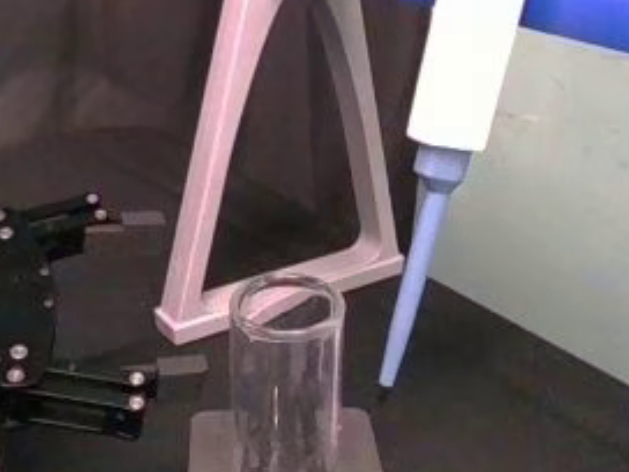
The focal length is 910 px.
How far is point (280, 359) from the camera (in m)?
0.134
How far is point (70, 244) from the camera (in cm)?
38.1
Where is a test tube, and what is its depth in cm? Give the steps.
Pixel: (287, 313)
Edges: (240, 449), (334, 448)
Apparent size = sqrt((334 - 240)^2 + (449 - 448)^2) = 94 px
Real size ≈ 1.5 cm
Depth = focal length * real size / apparent size = 910 * 1.5 / 94 = 14.5 cm
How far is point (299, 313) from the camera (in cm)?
14.0
